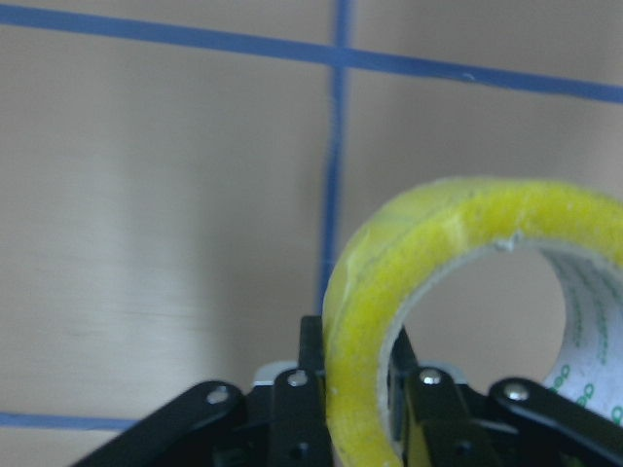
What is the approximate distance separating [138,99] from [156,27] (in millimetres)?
38

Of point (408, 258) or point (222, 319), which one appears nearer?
point (408, 258)

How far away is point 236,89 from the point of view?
246 mm

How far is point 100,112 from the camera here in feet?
0.799

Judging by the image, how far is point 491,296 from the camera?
28.6cm

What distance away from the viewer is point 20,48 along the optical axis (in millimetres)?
233

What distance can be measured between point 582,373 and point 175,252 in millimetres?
209

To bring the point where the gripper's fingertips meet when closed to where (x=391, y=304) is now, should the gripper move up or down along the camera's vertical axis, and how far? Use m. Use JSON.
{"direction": "up", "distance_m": 0.019}

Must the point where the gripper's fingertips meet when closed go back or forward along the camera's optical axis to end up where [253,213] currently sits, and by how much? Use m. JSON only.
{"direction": "forward", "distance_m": 0.103}

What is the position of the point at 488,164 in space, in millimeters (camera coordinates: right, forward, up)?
(98, 266, 39)

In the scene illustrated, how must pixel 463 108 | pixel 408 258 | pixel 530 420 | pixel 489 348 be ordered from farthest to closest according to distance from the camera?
pixel 489 348 > pixel 463 108 > pixel 408 258 > pixel 530 420

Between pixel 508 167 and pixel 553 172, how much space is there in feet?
0.093

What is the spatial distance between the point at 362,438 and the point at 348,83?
7.29 inches

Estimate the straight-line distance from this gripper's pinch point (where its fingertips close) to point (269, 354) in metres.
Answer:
0.137

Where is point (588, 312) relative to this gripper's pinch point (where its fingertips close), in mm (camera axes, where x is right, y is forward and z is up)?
(85, 4, 10)

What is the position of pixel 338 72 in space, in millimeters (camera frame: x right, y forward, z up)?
(10, 248, 87)

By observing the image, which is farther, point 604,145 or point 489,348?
point 489,348

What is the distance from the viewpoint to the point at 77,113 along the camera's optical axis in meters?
0.243

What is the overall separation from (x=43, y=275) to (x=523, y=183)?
25.8cm

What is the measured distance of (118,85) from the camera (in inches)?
9.48

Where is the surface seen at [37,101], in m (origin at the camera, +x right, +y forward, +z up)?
(-0.149, 0.240, 0.069)

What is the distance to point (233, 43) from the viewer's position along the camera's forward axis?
0.789 feet

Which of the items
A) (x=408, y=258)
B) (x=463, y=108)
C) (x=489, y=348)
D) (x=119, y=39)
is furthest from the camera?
(x=489, y=348)

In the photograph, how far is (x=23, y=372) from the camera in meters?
0.274

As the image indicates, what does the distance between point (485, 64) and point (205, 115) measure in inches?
6.18

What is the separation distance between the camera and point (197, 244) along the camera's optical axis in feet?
0.867

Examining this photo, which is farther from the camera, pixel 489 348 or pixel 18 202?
pixel 489 348
